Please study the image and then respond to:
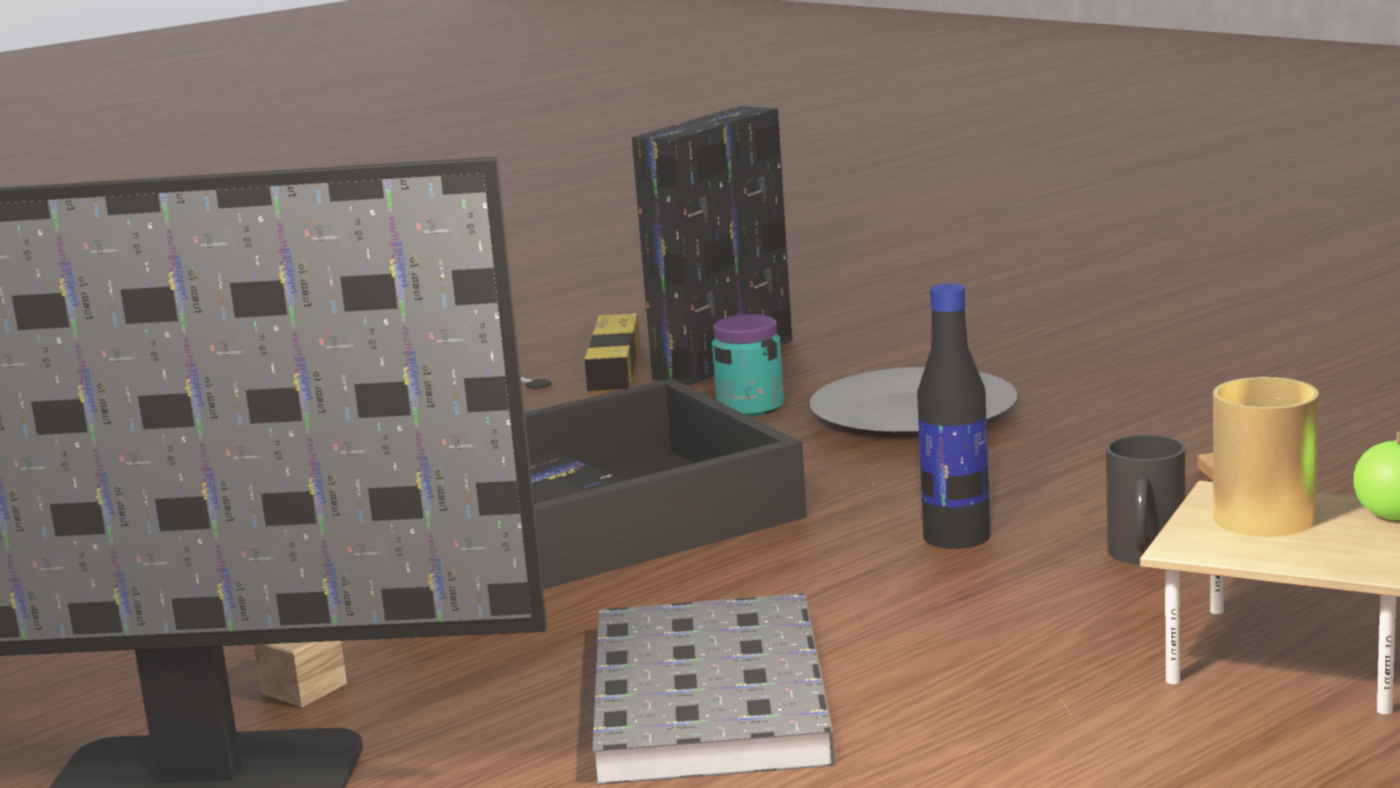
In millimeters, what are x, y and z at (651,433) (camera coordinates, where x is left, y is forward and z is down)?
(50, 2087, 41)

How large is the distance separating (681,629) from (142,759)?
421 millimetres

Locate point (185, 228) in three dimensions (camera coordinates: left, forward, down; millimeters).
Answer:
(336, 1329, -108)

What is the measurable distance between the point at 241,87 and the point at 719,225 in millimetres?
2836

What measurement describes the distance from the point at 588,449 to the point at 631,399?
0.220ft

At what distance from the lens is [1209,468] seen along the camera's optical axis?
6.292 ft

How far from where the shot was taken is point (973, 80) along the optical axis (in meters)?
4.186

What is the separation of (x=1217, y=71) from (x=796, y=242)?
4.916 feet

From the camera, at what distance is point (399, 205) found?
4.316ft

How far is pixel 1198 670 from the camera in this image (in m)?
1.539

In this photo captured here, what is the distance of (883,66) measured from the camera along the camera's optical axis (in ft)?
14.600

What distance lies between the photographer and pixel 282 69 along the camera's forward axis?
5122mm

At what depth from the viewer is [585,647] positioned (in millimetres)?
1661

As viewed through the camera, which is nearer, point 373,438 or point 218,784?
point 373,438

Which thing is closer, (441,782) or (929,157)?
(441,782)

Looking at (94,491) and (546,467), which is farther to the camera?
(546,467)

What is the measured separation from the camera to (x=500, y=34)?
5464 mm
